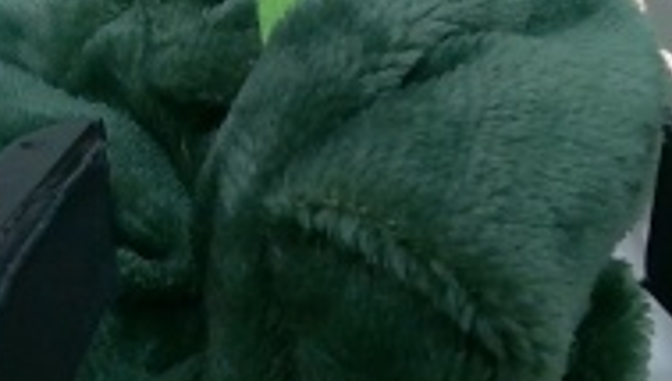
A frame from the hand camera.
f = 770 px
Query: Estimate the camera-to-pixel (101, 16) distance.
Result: About 145 millimeters
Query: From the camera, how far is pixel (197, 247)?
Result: About 95 millimeters
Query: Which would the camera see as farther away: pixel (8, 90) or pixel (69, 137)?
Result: Pixel (8, 90)
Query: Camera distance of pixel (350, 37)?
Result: About 89 millimeters
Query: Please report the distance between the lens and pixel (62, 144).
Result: About 87 millimeters
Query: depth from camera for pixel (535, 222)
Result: About 84 millimeters
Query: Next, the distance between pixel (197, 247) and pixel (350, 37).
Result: About 31 millimeters
